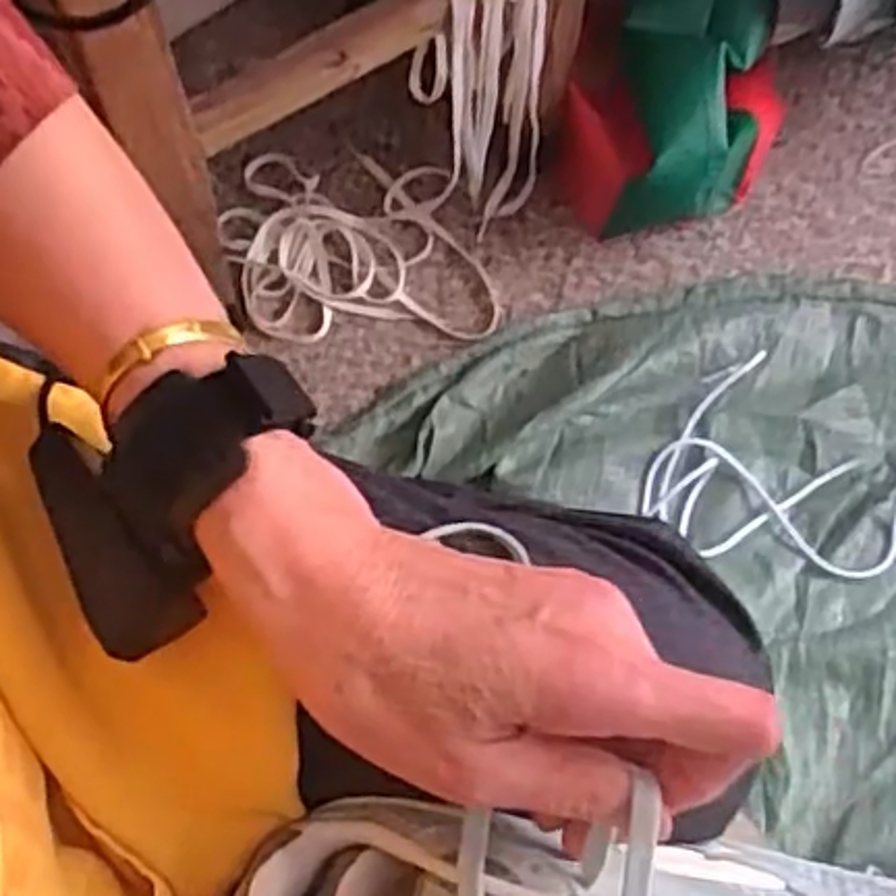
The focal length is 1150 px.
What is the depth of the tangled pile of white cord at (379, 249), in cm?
92.9
